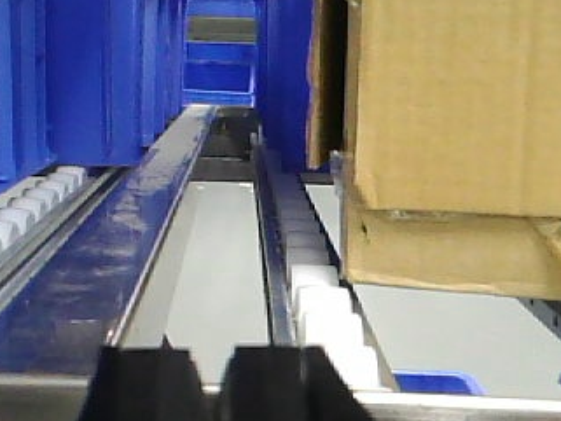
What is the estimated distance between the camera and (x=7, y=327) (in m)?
0.283

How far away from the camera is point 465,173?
36.5cm

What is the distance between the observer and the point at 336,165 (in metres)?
0.421

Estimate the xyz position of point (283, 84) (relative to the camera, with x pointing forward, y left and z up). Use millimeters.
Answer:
(864, -3, 126)

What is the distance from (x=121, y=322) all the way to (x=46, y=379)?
89 millimetres

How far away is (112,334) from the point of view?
0.289 m

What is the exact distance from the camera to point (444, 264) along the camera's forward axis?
38.4cm

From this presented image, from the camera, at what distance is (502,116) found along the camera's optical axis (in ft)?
1.192

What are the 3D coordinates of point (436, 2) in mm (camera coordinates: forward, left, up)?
(357, -63, 85)

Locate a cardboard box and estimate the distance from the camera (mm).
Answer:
(546, 48), 332 mm

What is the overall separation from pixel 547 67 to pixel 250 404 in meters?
0.288

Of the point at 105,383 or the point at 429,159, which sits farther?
the point at 429,159

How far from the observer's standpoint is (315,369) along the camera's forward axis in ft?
0.345

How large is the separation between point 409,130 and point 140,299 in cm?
12.9

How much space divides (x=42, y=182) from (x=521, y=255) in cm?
35.7

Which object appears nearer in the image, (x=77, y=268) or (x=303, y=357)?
(x=303, y=357)

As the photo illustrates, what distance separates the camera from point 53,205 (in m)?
0.560

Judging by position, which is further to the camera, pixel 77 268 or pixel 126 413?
pixel 77 268
